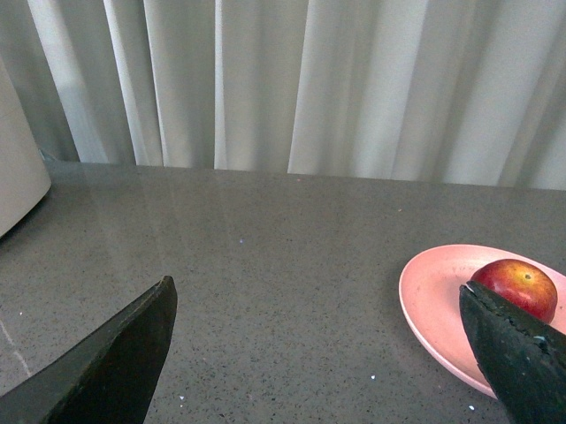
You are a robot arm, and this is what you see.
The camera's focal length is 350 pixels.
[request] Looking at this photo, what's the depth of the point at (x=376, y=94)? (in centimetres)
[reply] 63.3 cm.
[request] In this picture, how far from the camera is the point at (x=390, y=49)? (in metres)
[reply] 0.589 m.
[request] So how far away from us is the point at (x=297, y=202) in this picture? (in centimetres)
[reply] 64.0 cm.
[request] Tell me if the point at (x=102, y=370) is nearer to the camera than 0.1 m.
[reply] Yes.
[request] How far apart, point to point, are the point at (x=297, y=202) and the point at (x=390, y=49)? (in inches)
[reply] 11.9 in.
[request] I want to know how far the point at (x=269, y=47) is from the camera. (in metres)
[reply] 0.619 m.
